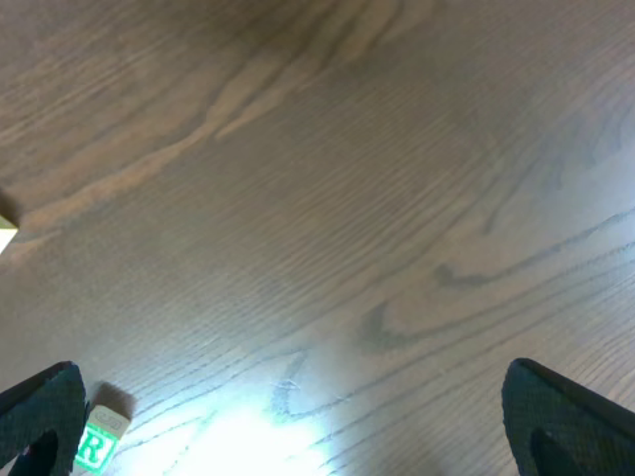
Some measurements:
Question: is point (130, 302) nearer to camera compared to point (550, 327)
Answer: yes

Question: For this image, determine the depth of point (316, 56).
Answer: It's roughly 34.4 centimetres from the lens.

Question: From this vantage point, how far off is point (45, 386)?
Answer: About 7.8 centimetres from the camera.

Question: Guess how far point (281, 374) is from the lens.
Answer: Looks like 34.0 centimetres.

